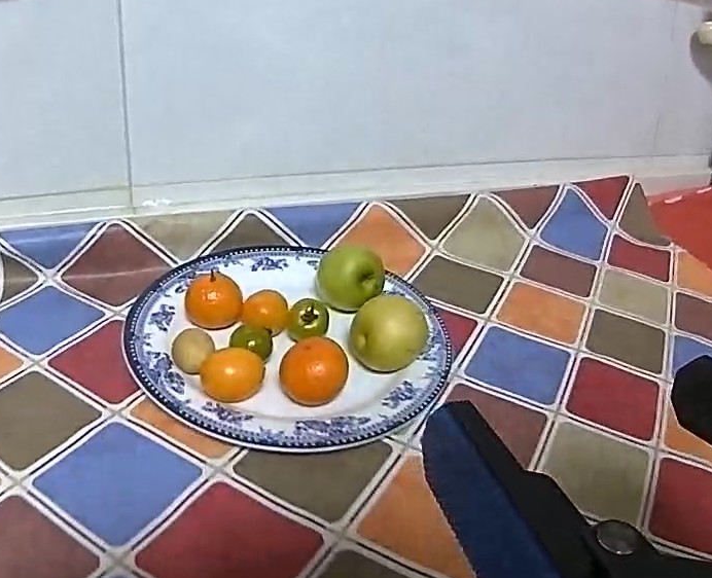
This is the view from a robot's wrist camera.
> Camera distance of the spot at pixel (679, 46)? I need it in millimeters. Digits only.
630
> does the spot at pixel (146, 466) exceed 200 millimeters in distance from the camera
Yes.
> What distance is the spot at pixel (61, 224) from the camera at? I need it in millimeters. Digits only.
449
> Can you tell how far the spot at pixel (19, 148) is from the camera? I need it in millimeters. Digits only.
426
> If I drew a straight line from the spot at pixel (571, 426) to the spot at pixel (679, 46), how long would it be? I need it in millimeters. Digits only.
490
> Please compute the straight-line distance between the spot at pixel (19, 148) and the spot at pixel (146, 466). I need it in millimeters. Digits only.
274
> nearer the camera? the spot at pixel (214, 102) or the spot at pixel (571, 426)
spot at pixel (571, 426)
> What is the distance between the camera and the spot at pixel (507, 390)? I need it in millimeters. Digits only.
416
